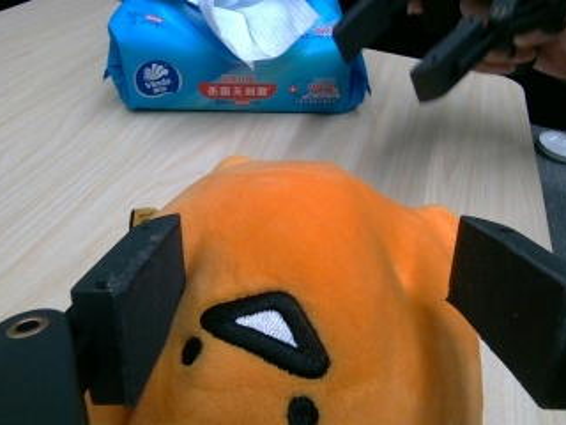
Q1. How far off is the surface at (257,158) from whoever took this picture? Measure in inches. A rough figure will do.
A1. Approximately 11 in.

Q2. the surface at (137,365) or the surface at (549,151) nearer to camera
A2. The nearer one is the surface at (137,365).

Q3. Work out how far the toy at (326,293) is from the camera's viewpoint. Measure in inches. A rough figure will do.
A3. Depth: 3 in.

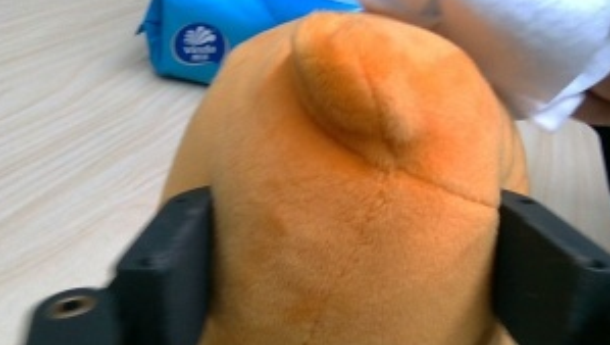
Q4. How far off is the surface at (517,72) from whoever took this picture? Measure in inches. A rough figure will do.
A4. Approximately 4 in.

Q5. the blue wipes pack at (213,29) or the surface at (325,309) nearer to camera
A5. The nearer one is the surface at (325,309).

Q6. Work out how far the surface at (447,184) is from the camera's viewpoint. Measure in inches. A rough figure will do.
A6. Depth: 3 in.

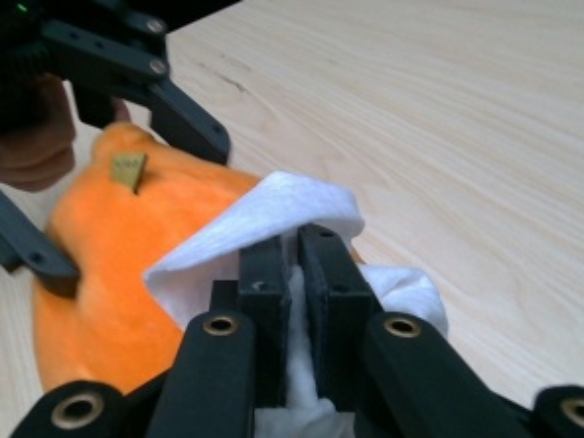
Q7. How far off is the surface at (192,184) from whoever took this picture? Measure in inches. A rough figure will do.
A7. Approximately 5 in.

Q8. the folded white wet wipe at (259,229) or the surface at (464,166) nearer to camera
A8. The nearer one is the folded white wet wipe at (259,229).

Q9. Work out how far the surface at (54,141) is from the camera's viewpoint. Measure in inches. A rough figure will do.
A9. Depth: 7 in.

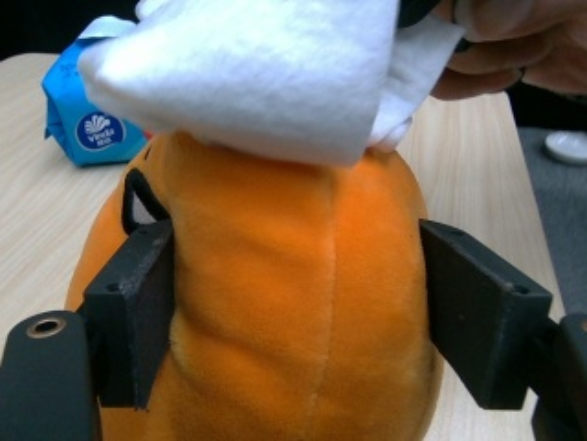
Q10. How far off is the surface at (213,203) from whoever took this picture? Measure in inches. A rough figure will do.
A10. Approximately 3 in.

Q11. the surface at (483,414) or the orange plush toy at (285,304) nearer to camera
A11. The nearer one is the orange plush toy at (285,304).

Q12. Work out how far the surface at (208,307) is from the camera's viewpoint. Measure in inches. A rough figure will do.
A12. Depth: 3 in.

